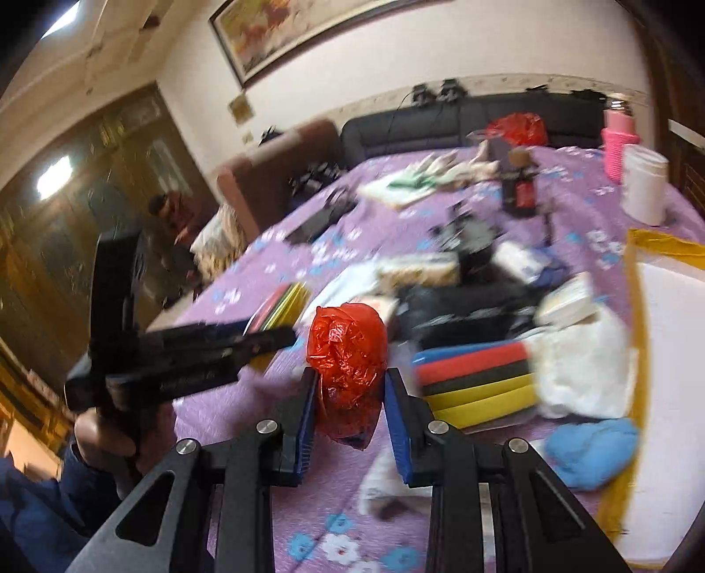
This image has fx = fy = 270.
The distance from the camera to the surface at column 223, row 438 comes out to 0.222 meters.
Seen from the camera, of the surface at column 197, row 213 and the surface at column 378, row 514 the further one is the surface at column 197, row 213.
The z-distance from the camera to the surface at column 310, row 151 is 1.588 meters.
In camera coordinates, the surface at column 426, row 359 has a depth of 0.156 meters.
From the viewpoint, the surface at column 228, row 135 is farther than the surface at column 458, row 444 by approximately 2.214 meters.
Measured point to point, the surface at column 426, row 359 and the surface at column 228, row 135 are 3.107 meters apart.
